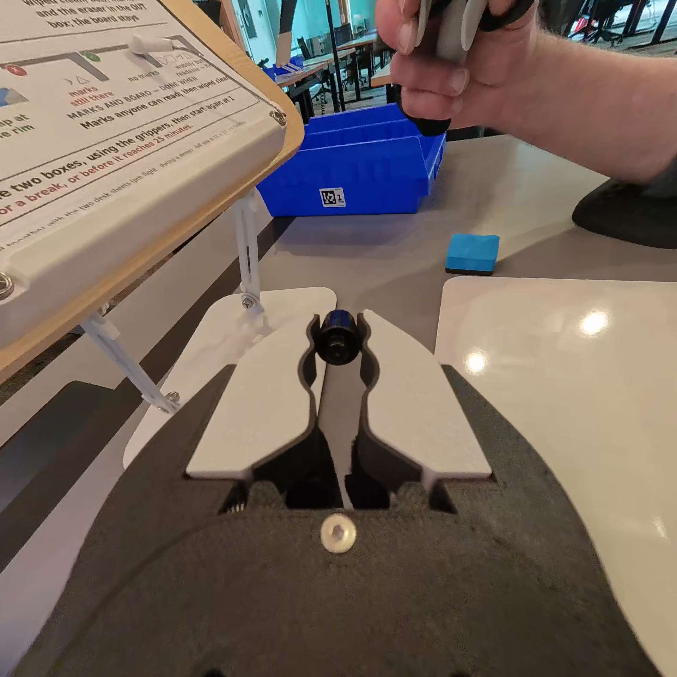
the spot at pixel [619, 164] depth (from camera) = 29.1 cm
point-to-point distance the glossy white whiteboard at [571, 384]–the spot at pixel [619, 164] = 25.5 cm
the glossy white whiteboard at [571, 384]/the spot at pixel [24, 135] closer to camera = the spot at pixel [24, 135]
farther item, the blue foam eraser at [472, 253] vs the small dark blue-black marker cap at [337, 342] = the blue foam eraser
camera range to the spot at pixel [11, 501] = 23.7 cm
depth to the spot at pixel [431, 68] = 21.9 cm
